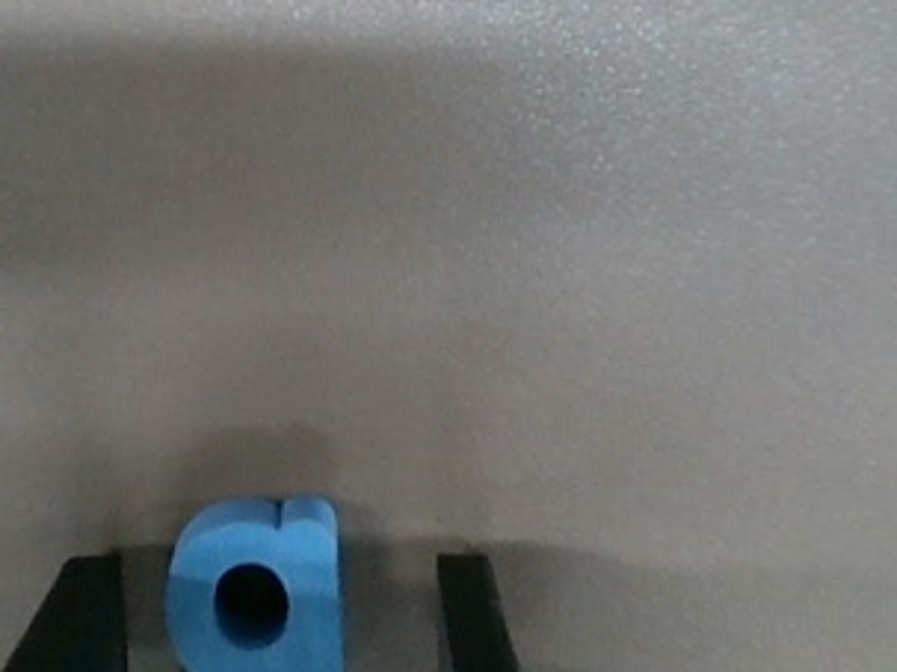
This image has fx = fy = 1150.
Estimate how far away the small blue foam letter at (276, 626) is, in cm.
15.5
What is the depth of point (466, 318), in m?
0.153
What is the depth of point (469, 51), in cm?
15.0
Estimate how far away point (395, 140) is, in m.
0.151
